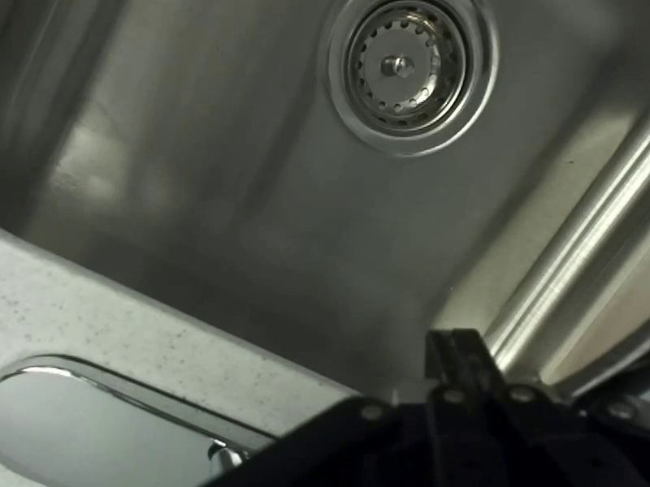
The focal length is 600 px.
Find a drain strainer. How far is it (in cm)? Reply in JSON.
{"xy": [412, 51], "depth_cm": 39.8}
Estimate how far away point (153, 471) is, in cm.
26.9
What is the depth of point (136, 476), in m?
0.27
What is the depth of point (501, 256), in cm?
44.7
